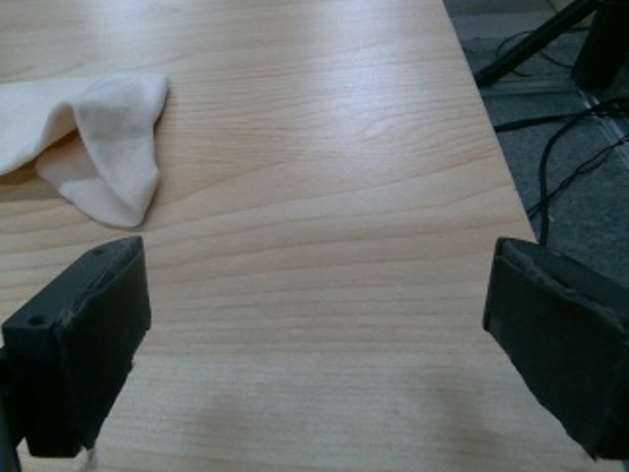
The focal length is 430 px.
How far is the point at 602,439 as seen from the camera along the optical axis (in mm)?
67

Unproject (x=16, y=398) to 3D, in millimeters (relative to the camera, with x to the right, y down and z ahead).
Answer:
(-43, 24, 58)

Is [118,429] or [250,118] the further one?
[250,118]

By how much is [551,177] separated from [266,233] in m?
1.113

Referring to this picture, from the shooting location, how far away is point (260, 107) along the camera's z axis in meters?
0.204

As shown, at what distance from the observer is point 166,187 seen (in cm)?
17.3

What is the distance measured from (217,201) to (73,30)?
0.207 metres

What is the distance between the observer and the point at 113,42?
0.258 metres

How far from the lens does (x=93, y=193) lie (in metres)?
0.173

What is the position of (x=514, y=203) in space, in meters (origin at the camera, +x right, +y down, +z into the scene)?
(0.071, -0.012, 0.158)

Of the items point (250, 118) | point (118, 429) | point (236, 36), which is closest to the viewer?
point (118, 429)

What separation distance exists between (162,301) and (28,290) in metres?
0.051

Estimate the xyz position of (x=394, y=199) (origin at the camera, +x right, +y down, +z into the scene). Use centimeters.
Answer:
(2.9, -1.4, 16.2)

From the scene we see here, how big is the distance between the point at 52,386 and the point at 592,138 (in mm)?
1371

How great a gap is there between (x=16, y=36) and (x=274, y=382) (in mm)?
305

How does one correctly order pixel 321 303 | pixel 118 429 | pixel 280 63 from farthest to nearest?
pixel 280 63
pixel 321 303
pixel 118 429

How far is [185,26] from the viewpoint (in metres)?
0.265

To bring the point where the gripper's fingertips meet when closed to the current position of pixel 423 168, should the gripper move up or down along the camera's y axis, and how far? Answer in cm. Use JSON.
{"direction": "up", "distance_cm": 3.3}

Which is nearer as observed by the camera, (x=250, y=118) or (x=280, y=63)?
(x=250, y=118)

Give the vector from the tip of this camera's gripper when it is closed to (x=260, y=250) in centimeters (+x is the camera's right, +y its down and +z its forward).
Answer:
(-1.9, -0.1, 3.8)

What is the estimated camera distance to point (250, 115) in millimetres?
201

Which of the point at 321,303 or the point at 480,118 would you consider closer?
the point at 321,303

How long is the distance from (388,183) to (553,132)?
1.219 m

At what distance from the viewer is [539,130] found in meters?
1.198

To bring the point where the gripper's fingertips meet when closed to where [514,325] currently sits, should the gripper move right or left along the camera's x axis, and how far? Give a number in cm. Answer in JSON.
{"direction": "right", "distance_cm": 3.8}

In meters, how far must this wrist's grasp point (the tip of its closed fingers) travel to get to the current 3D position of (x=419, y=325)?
0.041

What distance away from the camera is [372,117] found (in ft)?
0.639
